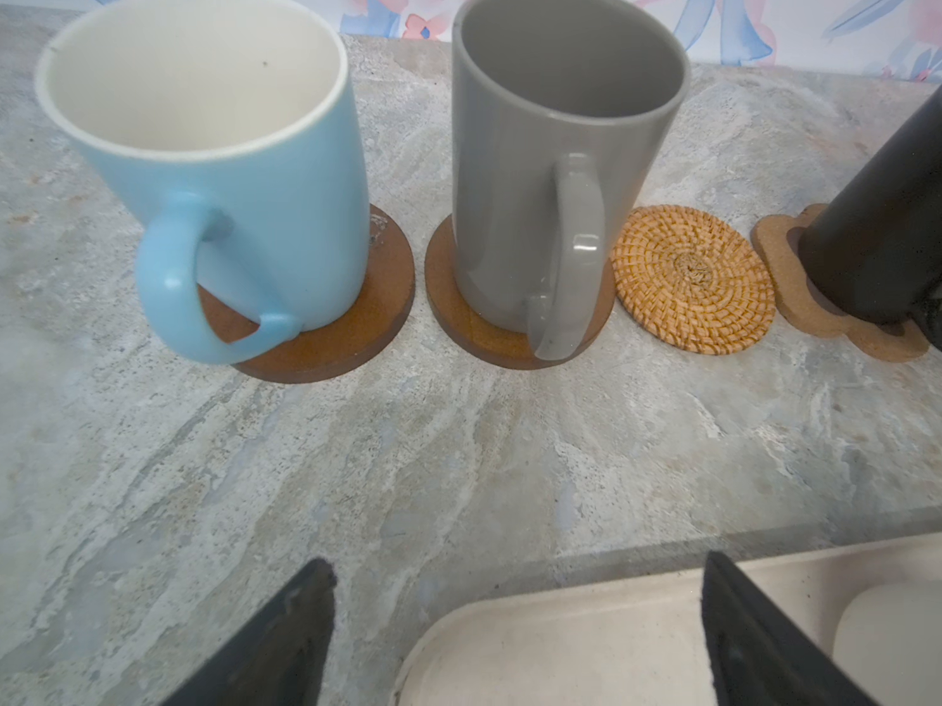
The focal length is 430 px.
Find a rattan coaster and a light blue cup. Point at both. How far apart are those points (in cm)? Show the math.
Rattan coaster: at (695, 287), depth ≈ 26.0 cm
Light blue cup: at (192, 87), depth ≈ 15.9 cm
Difference across the image ≈ 23.8 cm
Depth difference = 26.0 - 15.9 = 10.1 cm
Straight-line distance = √(difference across the image² + depth difference²) = √(23.8² + 10.1²) = 25.9 cm
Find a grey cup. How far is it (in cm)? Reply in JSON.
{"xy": [568, 66], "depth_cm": 17.8}
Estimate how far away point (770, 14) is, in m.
0.41
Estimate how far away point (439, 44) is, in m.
0.36
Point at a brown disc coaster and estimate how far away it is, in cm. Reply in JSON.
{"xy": [336, 348], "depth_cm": 20.4}
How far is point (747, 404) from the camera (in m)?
0.23
